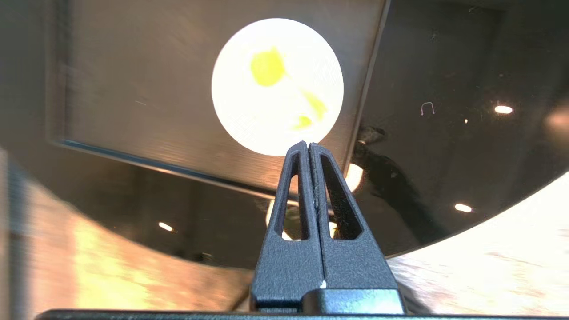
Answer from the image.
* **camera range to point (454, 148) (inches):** 11.5
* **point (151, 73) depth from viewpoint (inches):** 13.0
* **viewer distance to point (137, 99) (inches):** 13.4
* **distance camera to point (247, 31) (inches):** 11.6
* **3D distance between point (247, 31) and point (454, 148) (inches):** 9.6
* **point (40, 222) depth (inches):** 38.6
